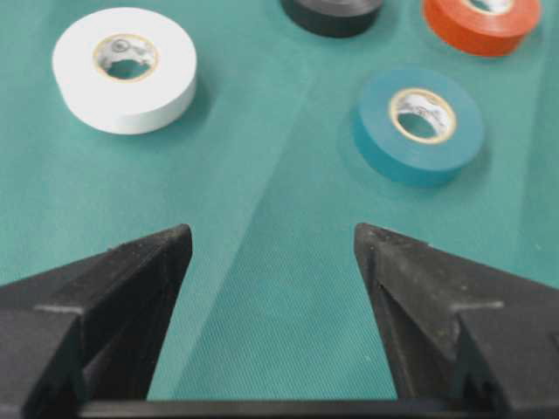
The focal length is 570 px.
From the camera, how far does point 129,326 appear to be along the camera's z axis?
126mm

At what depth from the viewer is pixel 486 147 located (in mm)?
338

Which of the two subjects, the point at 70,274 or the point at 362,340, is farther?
the point at 362,340

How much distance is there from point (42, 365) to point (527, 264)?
0.281 meters

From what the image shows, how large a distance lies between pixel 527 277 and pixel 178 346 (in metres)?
0.184

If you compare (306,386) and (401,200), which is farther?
(401,200)

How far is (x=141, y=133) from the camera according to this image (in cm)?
31.1

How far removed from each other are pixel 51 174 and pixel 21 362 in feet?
0.765

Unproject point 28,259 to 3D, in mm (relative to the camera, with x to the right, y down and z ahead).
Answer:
(-118, 20, 270)

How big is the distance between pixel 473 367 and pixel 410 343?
42mm

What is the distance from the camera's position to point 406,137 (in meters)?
0.311

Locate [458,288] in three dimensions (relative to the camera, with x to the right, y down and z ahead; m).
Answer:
(0.031, 0.012, 0.097)

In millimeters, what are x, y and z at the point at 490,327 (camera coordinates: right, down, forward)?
(31, 16, 82)

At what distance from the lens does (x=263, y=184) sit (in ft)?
1.005

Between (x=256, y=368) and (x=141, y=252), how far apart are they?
0.153 meters

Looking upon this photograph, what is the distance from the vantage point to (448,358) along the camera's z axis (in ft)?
0.303

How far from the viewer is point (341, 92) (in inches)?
13.52

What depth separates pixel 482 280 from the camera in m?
0.100

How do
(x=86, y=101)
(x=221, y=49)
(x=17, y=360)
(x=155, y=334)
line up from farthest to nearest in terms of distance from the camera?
(x=221, y=49) > (x=86, y=101) > (x=155, y=334) > (x=17, y=360)

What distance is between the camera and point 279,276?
28.3cm

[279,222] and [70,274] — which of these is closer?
[70,274]

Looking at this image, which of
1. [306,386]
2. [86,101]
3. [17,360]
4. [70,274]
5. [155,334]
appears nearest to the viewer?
[17,360]

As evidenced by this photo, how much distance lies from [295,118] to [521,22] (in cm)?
16.5
